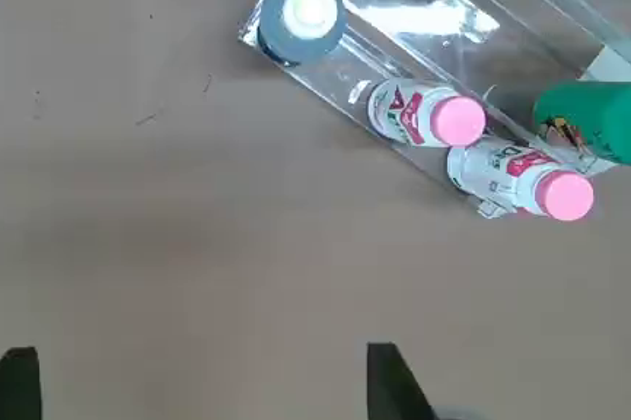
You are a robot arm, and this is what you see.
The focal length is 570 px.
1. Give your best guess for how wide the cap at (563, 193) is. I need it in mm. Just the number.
43
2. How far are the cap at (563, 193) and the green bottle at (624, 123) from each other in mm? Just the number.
68
